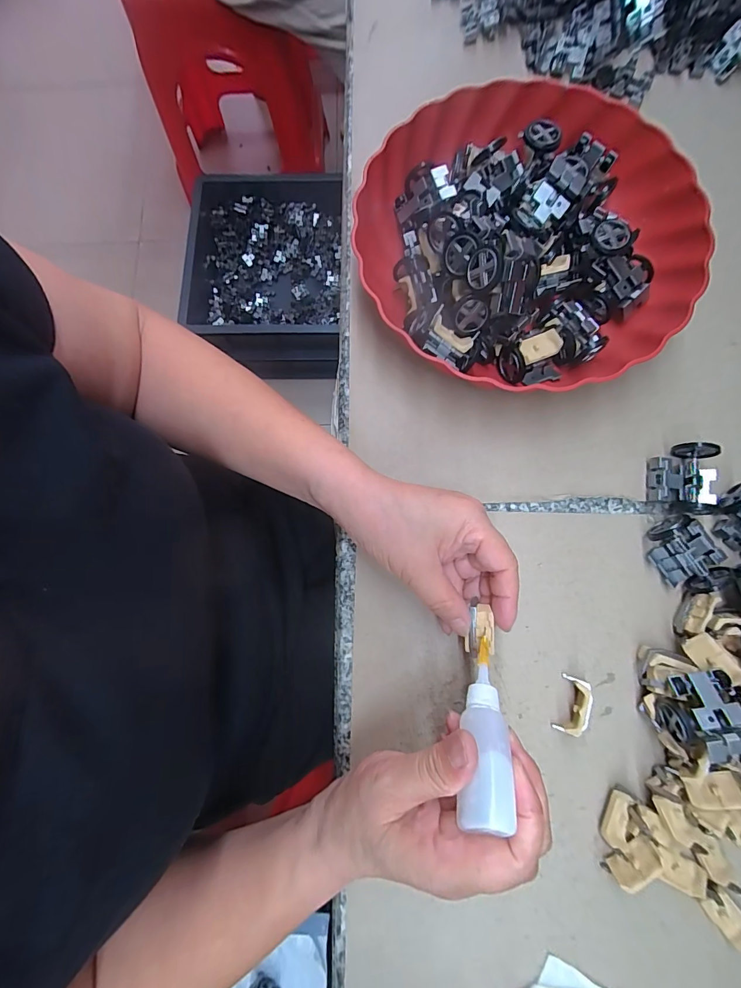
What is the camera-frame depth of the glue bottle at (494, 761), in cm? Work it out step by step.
Edge pixels: (484, 664), (484, 834)
Physical span parallel to the image plane ≈ 8.5 cm
Span in pixels = 834 - 664 = 170 px
Focal length ≈ 400 px
Distance from the camera = focal length · physical span / span in pixels = 400 · 8.5 / 170 = 20.0 cm
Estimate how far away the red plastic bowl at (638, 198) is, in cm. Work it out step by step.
Edge pixels: (351, 241), (715, 241)
Physical span parallel to the image plane ≈ 27.5 cm
Span in pixels = 715 - 351 = 364 px
Distance from the camera = focal length · physical span / span in pixels = 400 · 27.5 / 364 = 30.2 cm
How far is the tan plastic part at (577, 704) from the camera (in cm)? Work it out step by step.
Edge pixels: (580, 678), (566, 735)
Physical span parallel to the image plane ≈ 3.8 cm
Span in pixels = √((580 - 566)² + (735 - 678)²) = 59 px
Distance from the camera = focal length · physical span / span in pixels = 400 · 3.8 / 59 = 25.8 cm
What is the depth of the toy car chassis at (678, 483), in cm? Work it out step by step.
Edge pixels: (645, 478), (718, 478)
Physical span parallel to the image plane ≈ 5.2 cm
Span in pixels = 718 - 645 = 73 px
Distance from the camera = focal length · physical span / span in pixels = 400 · 5.2 / 73 = 28.5 cm
